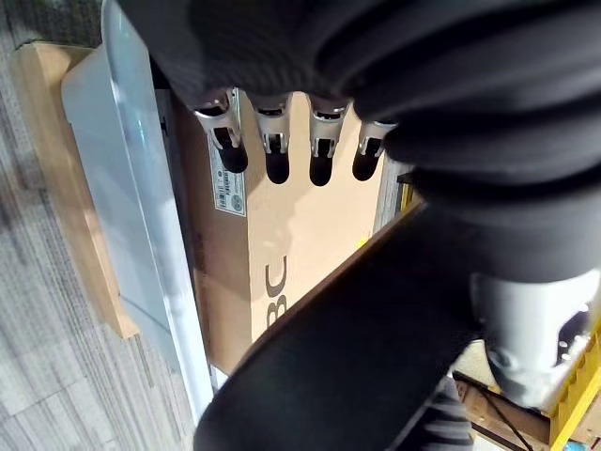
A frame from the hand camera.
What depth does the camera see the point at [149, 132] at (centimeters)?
That's 26.2 cm.
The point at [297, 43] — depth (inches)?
Close to 2.4 in.
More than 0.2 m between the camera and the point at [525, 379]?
no
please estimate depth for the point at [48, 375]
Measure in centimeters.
Roughly 66.7 cm from the viewpoint.
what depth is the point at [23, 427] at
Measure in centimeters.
About 64.9 cm.
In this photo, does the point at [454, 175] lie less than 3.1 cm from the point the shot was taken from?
no
